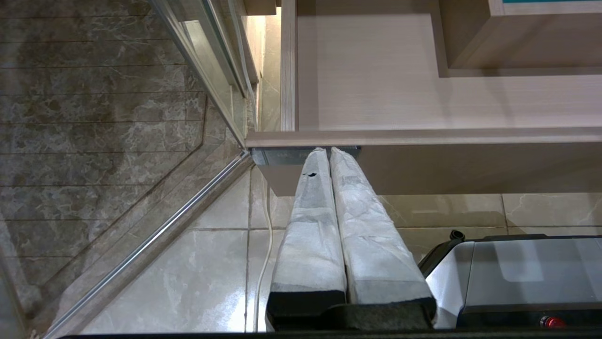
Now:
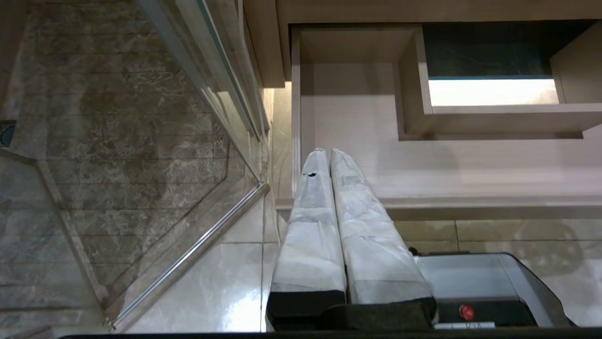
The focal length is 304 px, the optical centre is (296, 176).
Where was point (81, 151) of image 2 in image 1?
[16, 113]
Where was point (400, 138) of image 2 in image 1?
[441, 74]
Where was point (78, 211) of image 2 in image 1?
[7, 189]
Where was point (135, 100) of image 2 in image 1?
[88, 50]
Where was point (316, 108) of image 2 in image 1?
[320, 35]
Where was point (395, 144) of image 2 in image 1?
[435, 83]
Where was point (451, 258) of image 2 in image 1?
[523, 244]
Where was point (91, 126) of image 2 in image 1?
[30, 82]
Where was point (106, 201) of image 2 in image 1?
[44, 176]
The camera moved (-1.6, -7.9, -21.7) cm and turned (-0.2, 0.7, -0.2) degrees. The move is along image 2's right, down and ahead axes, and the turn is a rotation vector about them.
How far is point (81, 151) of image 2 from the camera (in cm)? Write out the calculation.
In image 1: (16, 113)
Lens distortion: small
Corrected for the turn = (16, 113) rotated by (0.2, -0.7, 0.2) degrees = (9, 110)
Parallax in x = 9 - 81 = -72 px
Pixels from centre = 9 - 296 = -287 px
Depth = (focal length * move right - pixels from centre * move ahead) / parallax = (304 * (-1.6) - (-287) * (-21.7)) / (-72) = (-486.4 - 6227.9) / (-72) = -6714.3 / (-72) = 93.3 cm
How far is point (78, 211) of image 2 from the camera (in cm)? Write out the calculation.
In image 1: (7, 189)
Lens distortion: small
Corrected for the turn = (7, 189) rotated by (0.2, -0.7, 0.2) degrees = (0, 187)
Parallax in x = 0 - 78 = -78 px
Pixels from centre = 0 - 296 = -296 px
Depth = (focal length * move right - pixels from centre * move ahead) / parallax = (304 * (-1.6) - (-296) * (-21.7)) / (-78) = (-486.4 - 6423.2) / (-78) = -6909.6 / (-78) = 88.6 cm
